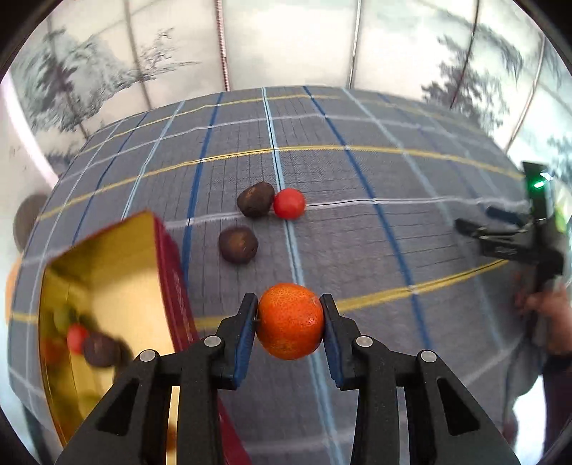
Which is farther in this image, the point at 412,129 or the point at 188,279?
the point at 412,129

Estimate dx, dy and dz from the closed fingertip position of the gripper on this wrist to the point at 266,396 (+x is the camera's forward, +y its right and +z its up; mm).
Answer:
(3, -15, -80)

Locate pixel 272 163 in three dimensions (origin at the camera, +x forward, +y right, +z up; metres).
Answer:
(0.271, -0.018, 0.102)

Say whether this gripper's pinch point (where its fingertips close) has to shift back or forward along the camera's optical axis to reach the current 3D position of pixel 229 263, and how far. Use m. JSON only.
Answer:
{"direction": "forward", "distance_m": 0.064}

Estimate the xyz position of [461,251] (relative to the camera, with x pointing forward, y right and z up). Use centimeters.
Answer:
(20.1, 20.7, -1.1)

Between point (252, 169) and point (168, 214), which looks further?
point (252, 169)

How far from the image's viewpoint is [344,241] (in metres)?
0.208

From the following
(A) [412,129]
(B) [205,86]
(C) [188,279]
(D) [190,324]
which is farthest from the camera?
(B) [205,86]

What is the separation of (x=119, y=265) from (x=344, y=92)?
1.889 ft

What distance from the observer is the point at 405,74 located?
0.607 meters

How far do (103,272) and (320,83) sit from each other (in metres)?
0.916

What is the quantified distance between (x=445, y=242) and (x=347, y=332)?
208mm

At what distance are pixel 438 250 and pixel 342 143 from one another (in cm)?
20.5

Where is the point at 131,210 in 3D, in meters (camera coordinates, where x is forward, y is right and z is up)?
(0.232, -0.201, 0.042)

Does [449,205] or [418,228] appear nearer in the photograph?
[418,228]

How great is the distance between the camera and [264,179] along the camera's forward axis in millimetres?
253

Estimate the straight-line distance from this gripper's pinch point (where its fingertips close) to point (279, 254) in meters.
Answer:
0.073

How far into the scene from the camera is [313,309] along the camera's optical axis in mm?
96

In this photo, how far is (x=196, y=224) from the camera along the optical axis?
0.218 metres

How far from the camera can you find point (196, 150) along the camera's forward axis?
0.965 ft

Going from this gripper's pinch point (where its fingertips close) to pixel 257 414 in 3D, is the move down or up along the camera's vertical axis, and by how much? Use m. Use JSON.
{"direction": "down", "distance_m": 0.093}

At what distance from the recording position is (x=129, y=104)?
2.409 ft

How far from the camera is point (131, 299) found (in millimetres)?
169

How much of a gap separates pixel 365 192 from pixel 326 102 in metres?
0.280

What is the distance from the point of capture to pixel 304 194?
240mm

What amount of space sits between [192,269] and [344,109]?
0.402 meters

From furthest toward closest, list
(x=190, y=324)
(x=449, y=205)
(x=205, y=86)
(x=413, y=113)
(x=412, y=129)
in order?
1. (x=205, y=86)
2. (x=413, y=113)
3. (x=412, y=129)
4. (x=449, y=205)
5. (x=190, y=324)
